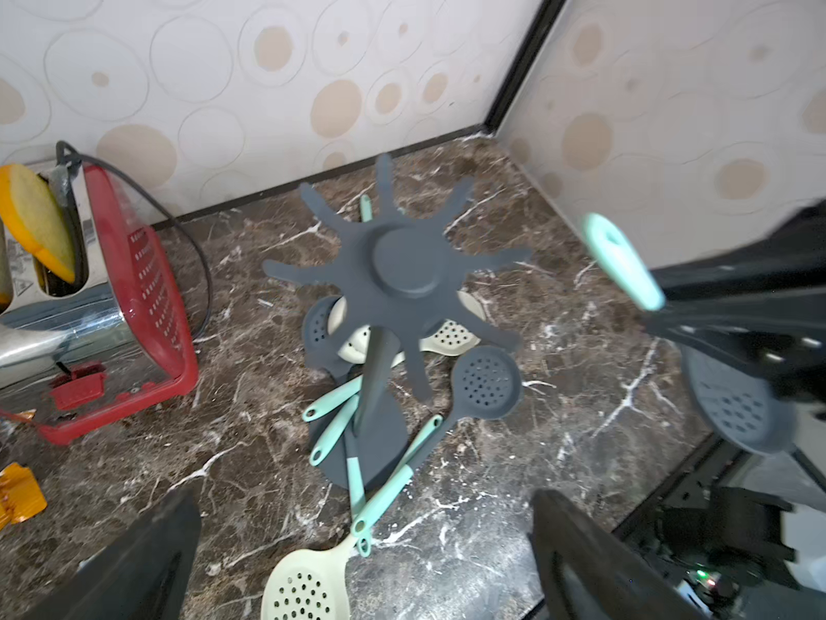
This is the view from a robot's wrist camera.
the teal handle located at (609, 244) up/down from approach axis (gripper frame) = 4.4cm up
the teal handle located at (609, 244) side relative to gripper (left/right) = right
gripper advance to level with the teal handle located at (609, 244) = 8.4cm
